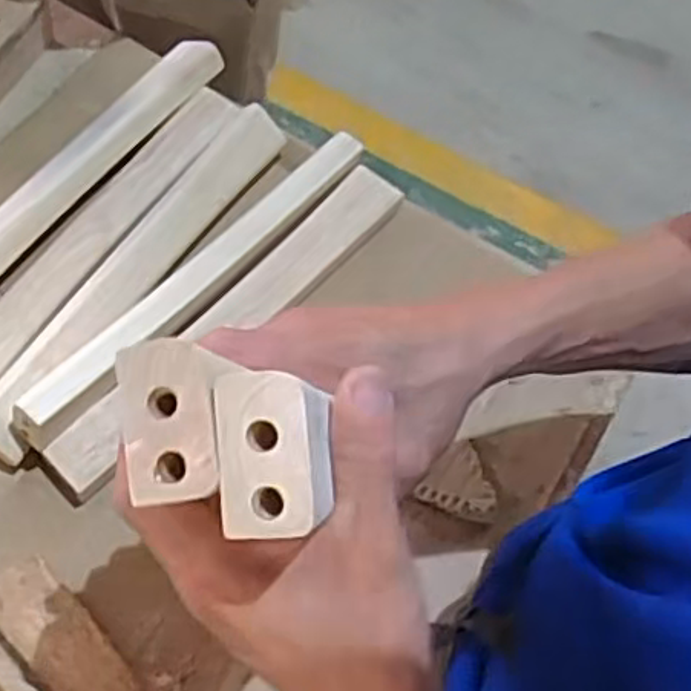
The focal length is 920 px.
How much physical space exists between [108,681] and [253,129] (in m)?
0.456

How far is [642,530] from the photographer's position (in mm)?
408

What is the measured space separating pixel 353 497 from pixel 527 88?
1692mm

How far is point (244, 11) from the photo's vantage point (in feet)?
2.993

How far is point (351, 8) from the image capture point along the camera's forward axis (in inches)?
68.03

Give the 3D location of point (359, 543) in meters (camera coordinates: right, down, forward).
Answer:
(0.003, 0.066, 0.318)

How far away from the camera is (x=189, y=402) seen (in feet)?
0.927

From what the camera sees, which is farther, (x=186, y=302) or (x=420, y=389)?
(x=186, y=302)

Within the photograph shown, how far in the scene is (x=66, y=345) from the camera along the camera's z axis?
2.165ft

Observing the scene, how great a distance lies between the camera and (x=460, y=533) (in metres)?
0.707

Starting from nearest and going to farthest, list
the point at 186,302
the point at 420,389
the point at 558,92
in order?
the point at 420,389 < the point at 186,302 < the point at 558,92

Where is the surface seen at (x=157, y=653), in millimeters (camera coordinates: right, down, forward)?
(-129, 207, 617)

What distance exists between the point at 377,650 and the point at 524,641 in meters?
0.195

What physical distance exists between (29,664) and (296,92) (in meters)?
1.259

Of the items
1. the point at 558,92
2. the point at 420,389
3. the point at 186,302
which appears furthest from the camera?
the point at 558,92

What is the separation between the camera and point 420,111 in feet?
5.730

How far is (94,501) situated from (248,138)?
336 millimetres

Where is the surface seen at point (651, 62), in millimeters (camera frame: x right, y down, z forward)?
(616, -590, 2003)

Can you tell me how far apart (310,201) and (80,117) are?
0.229 metres

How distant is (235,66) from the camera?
3.153 ft

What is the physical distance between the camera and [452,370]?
1.330 ft
